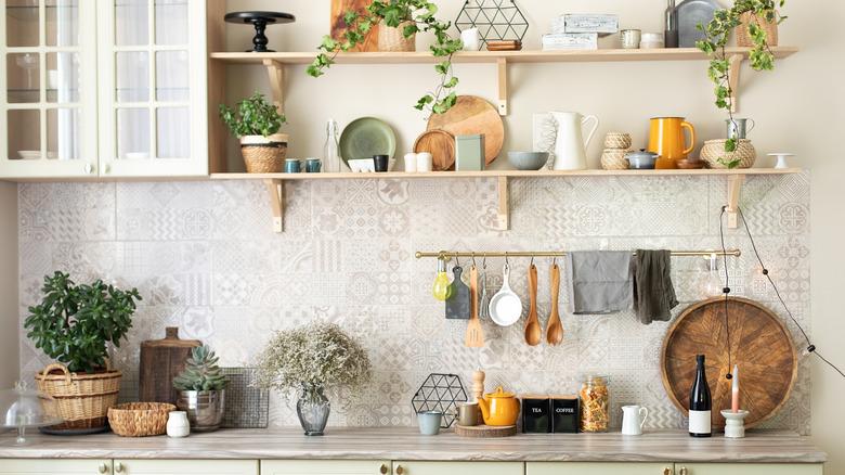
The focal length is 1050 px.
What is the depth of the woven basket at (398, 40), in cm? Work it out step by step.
Endpoints: (377, 38), (415, 38)
Actual span ≈ 13.2 cm
Apparent span = 415 - 377 = 38 px
Distance from the camera = focal length × actual span / apparent span = 1050 × 13.2 / 38 = 364.7 cm
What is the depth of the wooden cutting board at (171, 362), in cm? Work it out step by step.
Endpoints: (170, 326), (170, 403)
Actual span ≈ 28.4 cm
Apparent span = 403 - 326 = 77 px
Distance from the camera = focal length × actual span / apparent span = 1050 × 28.4 / 77 = 387.3 cm
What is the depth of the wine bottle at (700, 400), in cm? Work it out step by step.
Endpoints: (700, 354), (699, 436)
Actual span ≈ 28.2 cm
Apparent span = √((700 - 699)² + (436 - 354)²) = 82 px
Distance from the camera = focal length × actual span / apparent span = 1050 × 28.2 / 82 = 361.1 cm
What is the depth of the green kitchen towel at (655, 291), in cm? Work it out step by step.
Endpoints: (653, 249), (656, 321)
Actual span ≈ 25.5 cm
Apparent span = √((656 - 653)² + (321 - 249)²) = 72 px
Distance from the camera = focal length × actual span / apparent span = 1050 × 25.5 / 72 = 371.9 cm
